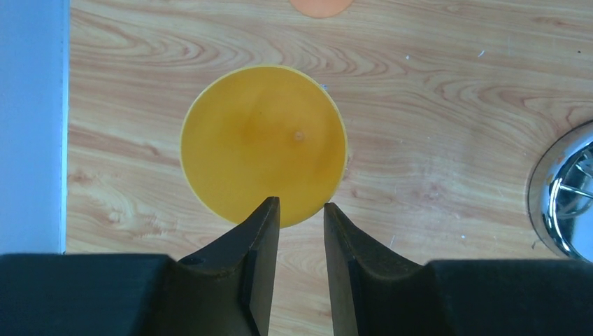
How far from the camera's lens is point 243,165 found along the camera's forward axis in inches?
6.16

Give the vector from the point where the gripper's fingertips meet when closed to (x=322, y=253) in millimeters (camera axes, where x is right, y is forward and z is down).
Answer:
(23, 175, 70)

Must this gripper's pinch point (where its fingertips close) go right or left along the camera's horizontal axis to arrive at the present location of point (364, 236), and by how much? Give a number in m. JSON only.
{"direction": "right", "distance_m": 0.021}

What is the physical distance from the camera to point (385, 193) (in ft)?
0.995

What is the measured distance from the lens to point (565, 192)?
260 millimetres

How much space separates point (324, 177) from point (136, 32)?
0.954ft

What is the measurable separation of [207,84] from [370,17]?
0.174m

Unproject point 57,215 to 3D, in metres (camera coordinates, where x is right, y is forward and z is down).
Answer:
(-0.336, 0.410, 0.062)

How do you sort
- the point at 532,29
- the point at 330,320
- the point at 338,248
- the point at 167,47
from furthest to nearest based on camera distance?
the point at 330,320, the point at 167,47, the point at 532,29, the point at 338,248

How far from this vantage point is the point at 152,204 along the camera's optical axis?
13.69 inches

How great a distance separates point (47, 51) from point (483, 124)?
0.472 meters

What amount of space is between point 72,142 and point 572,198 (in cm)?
51.7

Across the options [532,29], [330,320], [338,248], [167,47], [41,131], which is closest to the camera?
[338,248]

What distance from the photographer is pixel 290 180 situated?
155 millimetres

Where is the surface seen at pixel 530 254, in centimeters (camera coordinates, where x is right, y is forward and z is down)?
(22.3, 29.1, 8.1)

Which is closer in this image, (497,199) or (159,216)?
(497,199)

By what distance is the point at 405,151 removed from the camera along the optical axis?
0.962ft

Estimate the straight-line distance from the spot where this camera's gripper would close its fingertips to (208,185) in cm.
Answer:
4.9

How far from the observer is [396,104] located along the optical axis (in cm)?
28.7

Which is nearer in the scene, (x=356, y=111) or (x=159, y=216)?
(x=356, y=111)

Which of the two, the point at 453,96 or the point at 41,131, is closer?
the point at 453,96

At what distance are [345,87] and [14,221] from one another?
0.424 meters

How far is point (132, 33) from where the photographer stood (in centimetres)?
31.7

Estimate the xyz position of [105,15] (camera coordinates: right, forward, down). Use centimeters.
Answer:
(-20.9, 31.8, -16.5)

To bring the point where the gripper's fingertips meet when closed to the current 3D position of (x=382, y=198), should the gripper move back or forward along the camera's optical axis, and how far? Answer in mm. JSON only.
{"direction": "forward", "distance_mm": 155}

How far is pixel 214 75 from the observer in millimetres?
310

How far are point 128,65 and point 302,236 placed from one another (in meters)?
0.263
